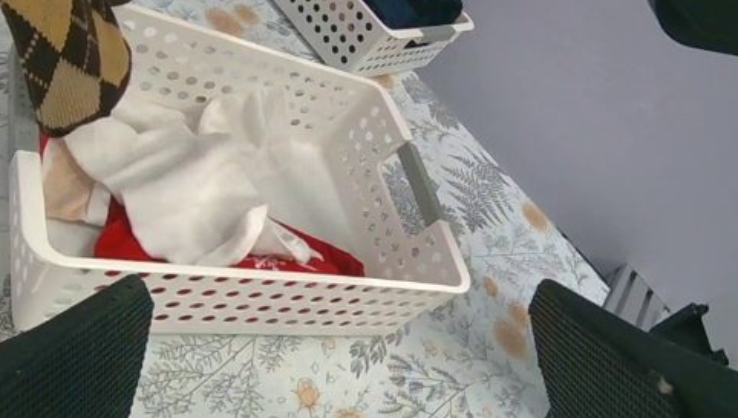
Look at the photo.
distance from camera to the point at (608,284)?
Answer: 0.83 m
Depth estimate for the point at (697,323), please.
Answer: 0.51 m
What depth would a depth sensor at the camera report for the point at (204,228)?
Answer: 0.42 m
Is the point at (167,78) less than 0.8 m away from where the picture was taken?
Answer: Yes
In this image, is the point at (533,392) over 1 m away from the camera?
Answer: No
